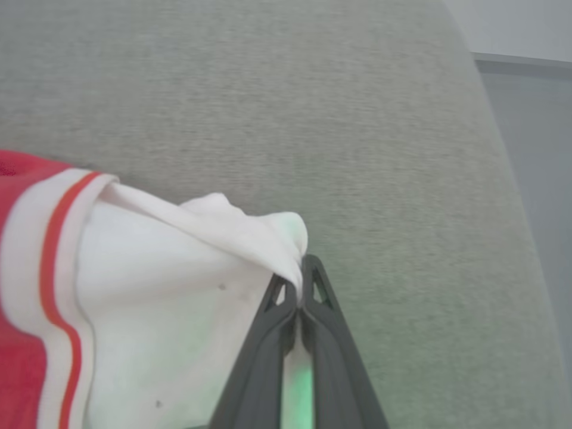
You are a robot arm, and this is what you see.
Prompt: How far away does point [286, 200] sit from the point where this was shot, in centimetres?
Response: Looks like 18 centimetres.

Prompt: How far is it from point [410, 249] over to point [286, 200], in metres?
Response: Looks like 0.09 metres.

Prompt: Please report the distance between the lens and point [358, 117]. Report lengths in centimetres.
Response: About 22 centimetres from the camera.

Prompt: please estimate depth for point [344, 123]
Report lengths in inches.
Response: Around 9 inches.

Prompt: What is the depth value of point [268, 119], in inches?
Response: About 8 inches from the camera.

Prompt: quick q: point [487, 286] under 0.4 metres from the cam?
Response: Yes.

